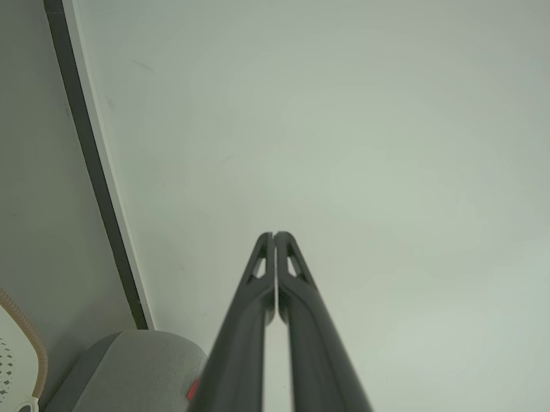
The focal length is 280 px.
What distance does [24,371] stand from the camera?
393 millimetres

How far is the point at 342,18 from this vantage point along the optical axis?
0.574 metres

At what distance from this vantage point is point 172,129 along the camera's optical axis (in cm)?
67.5

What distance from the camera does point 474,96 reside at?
62.2 cm

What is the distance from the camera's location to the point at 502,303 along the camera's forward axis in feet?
2.844

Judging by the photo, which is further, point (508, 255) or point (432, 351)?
point (432, 351)

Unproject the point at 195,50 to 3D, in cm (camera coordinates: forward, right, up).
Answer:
(60.4, -17.1, 33.5)

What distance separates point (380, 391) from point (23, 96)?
1421 millimetres

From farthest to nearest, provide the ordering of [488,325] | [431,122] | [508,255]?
[488,325] > [508,255] > [431,122]

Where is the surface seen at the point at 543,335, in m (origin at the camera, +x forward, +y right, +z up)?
(0.922, 0.939, -0.452)

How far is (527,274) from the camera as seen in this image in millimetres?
816

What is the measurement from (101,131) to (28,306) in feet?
1.371

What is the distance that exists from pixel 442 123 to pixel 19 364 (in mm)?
930

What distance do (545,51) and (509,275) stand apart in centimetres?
60.5

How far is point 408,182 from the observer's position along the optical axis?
0.713 m

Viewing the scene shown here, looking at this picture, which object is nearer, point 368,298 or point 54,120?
point 54,120

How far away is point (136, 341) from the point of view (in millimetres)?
682

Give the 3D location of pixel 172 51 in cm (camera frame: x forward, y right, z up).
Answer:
(60.5, -22.1, 33.4)

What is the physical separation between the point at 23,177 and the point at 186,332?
69.9 centimetres

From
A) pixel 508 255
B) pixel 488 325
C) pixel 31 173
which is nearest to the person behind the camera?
pixel 31 173

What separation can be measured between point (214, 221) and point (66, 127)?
16.38 inches

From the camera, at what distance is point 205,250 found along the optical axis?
819mm
